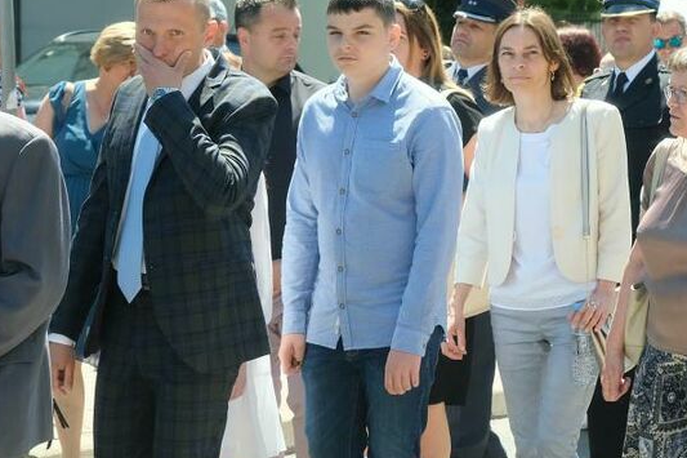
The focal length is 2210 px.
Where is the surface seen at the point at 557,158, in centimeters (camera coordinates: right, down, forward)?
(72, -24, 749)

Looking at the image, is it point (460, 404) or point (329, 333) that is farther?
point (460, 404)

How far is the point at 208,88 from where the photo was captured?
20.6 feet

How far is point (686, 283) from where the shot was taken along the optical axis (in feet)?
21.3

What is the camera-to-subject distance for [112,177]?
6.40m

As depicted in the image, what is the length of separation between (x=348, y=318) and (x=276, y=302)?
1.69 m

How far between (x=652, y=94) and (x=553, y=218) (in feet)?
6.91

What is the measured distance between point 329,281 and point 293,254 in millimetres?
276

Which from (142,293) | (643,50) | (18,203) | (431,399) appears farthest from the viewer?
(643,50)

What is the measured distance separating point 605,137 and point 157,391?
6.68ft

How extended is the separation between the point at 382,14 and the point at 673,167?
1.05 metres

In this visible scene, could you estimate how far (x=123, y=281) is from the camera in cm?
630

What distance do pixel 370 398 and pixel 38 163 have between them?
188 cm

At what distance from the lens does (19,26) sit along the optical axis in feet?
95.4

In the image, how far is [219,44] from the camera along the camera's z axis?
6907 millimetres

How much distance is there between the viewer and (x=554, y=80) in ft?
24.8

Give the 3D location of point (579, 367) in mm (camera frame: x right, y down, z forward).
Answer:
(787, 460, 7383)

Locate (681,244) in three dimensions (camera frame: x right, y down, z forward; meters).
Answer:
(0.99, 0.05, 6.47)

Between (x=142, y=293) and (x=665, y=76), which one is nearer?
(x=142, y=293)

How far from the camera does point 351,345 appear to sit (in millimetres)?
6888

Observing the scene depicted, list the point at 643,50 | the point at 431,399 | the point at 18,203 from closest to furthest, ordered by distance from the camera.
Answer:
the point at 18,203 < the point at 431,399 < the point at 643,50

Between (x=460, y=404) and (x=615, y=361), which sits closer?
(x=615, y=361)

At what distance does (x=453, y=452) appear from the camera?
9508 millimetres
